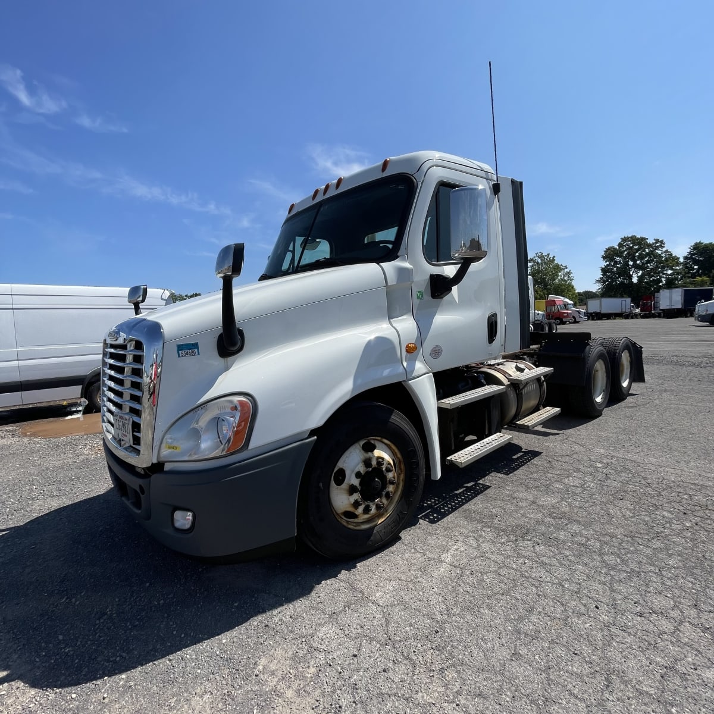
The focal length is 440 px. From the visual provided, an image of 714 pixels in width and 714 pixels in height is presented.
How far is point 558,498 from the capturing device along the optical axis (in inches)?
148

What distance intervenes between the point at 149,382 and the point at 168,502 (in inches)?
25.6

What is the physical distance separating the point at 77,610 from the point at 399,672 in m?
1.93

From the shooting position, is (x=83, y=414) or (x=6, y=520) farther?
(x=83, y=414)

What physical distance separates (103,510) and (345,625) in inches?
110

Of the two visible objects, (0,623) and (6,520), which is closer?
(0,623)

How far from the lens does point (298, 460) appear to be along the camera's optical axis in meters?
2.50

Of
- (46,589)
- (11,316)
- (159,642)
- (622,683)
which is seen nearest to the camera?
(622,683)

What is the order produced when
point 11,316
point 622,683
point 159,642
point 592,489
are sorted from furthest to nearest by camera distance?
point 11,316, point 592,489, point 159,642, point 622,683

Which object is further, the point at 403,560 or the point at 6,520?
the point at 6,520

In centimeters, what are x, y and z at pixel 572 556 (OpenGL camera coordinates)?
(141, -131, -287)

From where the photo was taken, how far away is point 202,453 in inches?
90.9

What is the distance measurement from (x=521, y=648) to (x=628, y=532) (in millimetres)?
1566

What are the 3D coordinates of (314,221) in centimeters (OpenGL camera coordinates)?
(-39, 123, -395)

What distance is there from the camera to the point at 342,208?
376 cm

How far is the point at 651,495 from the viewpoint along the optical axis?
373cm

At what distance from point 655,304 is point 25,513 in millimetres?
63089

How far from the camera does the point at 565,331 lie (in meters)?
6.78

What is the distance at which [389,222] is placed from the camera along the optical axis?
3402 millimetres

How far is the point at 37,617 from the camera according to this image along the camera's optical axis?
2518 mm

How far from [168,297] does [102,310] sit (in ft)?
4.55

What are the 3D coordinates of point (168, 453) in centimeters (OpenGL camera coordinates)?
(-102, -52, -235)

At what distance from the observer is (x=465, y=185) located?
3.77 m
